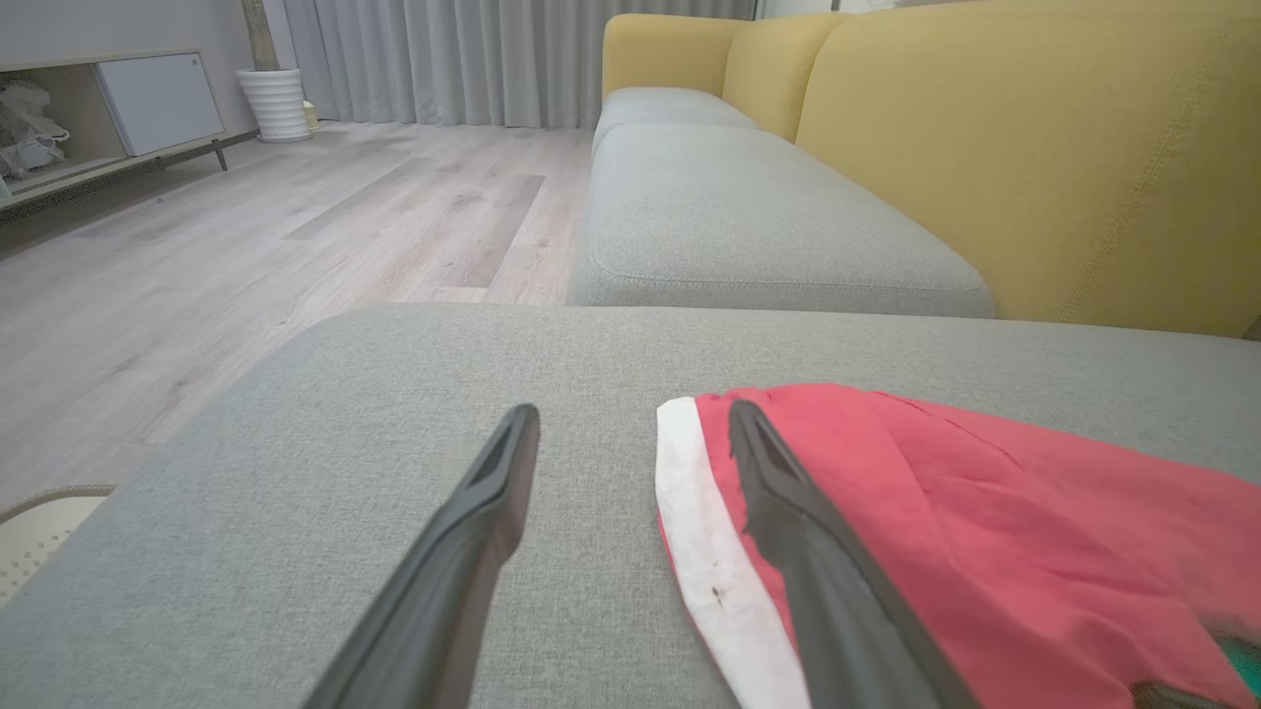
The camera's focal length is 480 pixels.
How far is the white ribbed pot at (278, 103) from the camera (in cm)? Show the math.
Actual size ≈ 28.0 cm
Edge pixels: (251, 108), (302, 99)
Size in the image = sqrt((302 - 251)^2 + (108 - 99)^2) = 52 px
Depth = focal length * actual size / size in the image = 480 * 28.0 / 52 = 258.5 cm
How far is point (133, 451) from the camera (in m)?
0.744
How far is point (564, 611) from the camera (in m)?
0.198
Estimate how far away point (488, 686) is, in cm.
17.2
